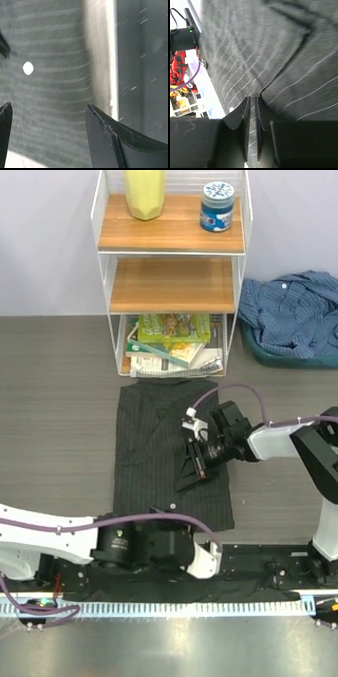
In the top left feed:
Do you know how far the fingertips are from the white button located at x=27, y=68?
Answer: Distance is 7.6 cm.
